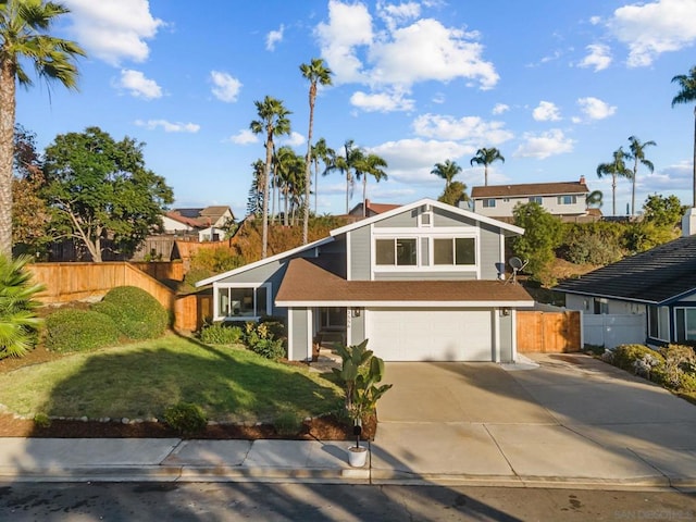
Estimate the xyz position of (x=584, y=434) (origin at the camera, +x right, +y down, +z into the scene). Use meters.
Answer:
(5.20, 3.81, 10.12)

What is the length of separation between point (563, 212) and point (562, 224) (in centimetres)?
2476

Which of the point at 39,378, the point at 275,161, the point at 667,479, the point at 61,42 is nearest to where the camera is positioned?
the point at 667,479

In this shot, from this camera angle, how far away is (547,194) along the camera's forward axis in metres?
58.3

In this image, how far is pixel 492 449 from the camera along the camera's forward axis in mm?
9250

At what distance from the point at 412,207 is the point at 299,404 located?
9206 millimetres

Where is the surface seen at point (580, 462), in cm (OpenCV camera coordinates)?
(435, 378, 864)

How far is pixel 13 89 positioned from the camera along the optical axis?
15.0 meters

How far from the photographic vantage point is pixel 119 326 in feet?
60.2

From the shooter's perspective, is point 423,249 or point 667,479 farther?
point 423,249

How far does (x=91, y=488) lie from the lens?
25.4 ft

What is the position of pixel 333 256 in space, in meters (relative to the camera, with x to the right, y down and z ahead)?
(-0.69, -0.23, 21.53)

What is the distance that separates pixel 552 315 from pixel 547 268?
16726 mm

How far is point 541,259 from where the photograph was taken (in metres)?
32.9

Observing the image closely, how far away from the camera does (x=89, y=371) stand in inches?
535

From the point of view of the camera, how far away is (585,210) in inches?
2328

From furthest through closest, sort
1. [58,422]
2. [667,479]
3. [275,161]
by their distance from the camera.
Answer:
[275,161]
[58,422]
[667,479]

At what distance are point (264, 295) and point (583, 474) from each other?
15.4m

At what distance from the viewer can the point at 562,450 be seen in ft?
30.2

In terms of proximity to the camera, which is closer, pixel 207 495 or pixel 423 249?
pixel 207 495

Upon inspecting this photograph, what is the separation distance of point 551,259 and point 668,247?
1013 cm

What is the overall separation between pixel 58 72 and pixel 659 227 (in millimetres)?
40216
